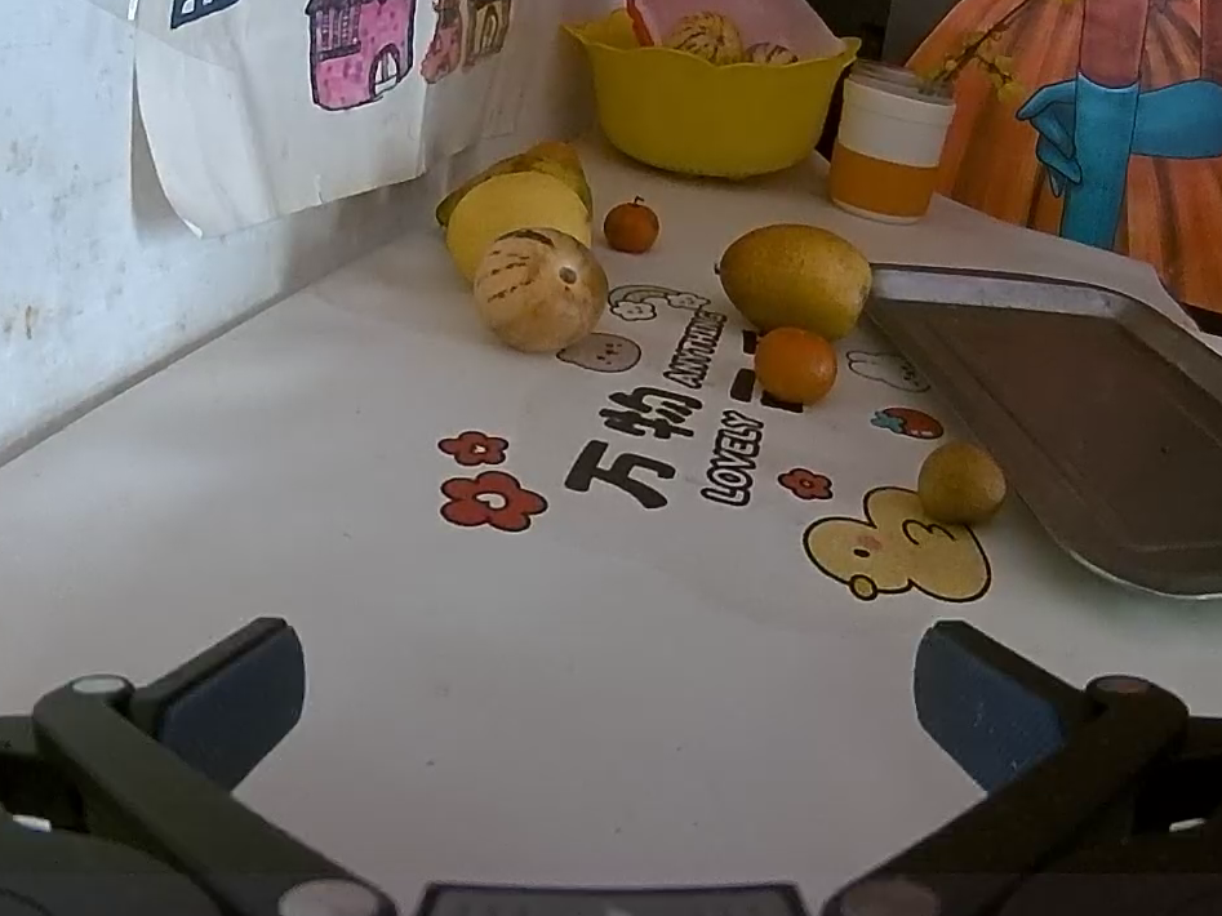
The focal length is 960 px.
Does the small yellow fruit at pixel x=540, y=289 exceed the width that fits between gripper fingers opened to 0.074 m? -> nope
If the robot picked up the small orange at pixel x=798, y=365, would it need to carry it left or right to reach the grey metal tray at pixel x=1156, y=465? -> right
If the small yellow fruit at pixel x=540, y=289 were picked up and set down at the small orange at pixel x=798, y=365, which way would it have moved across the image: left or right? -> right
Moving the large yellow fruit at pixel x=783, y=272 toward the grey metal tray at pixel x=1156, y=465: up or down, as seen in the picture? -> down
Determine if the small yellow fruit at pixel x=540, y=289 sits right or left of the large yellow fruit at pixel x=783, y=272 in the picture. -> left
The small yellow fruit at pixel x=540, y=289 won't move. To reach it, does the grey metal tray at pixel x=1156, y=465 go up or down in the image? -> up
